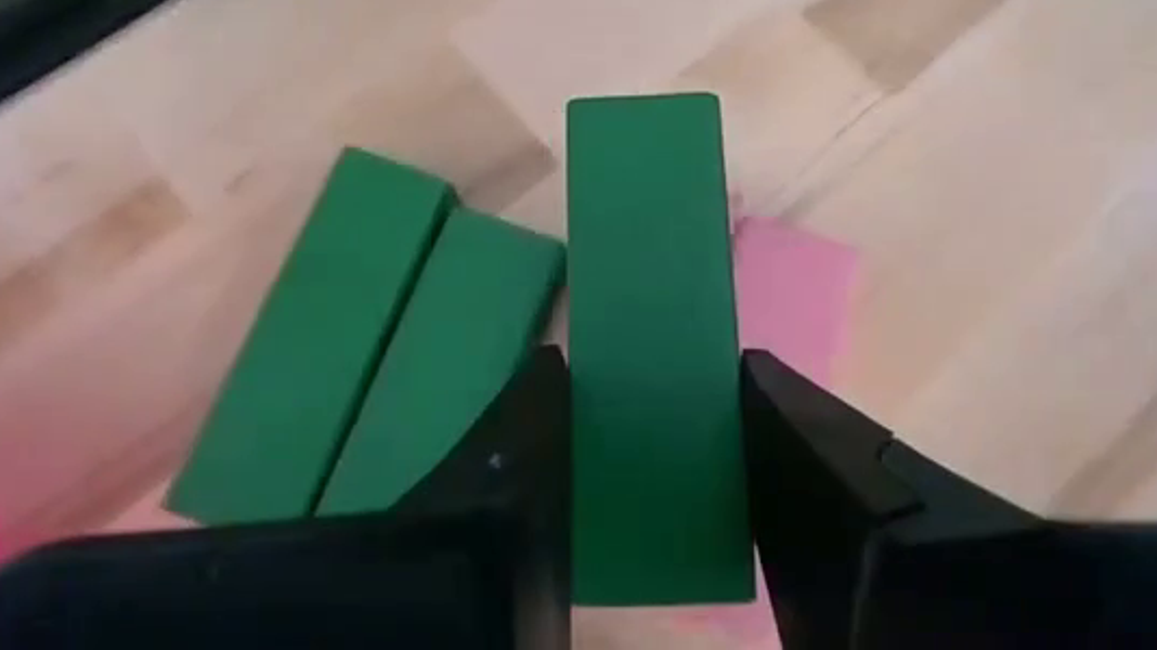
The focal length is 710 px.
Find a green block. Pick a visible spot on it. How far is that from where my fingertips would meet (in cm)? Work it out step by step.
Where the fingertips would meet: at (689, 380), depth ≈ 10.9 cm
Green block: at (659, 527), depth ≈ 8.9 cm
Ahead = object depth - fingertip depth = 8.9 - 10.9 = -2.0 cm
Right of the fingertips ≈ -0.6 cm
Down from the fingertips ≈ 1.5 cm
Total distance = √(ahead² + right² + down²) = √((-2.0)² + (-0.6)² + 1.5²) = 2.6 cm
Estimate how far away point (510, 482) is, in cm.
6.5
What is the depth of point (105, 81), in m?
0.162
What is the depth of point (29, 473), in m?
0.136
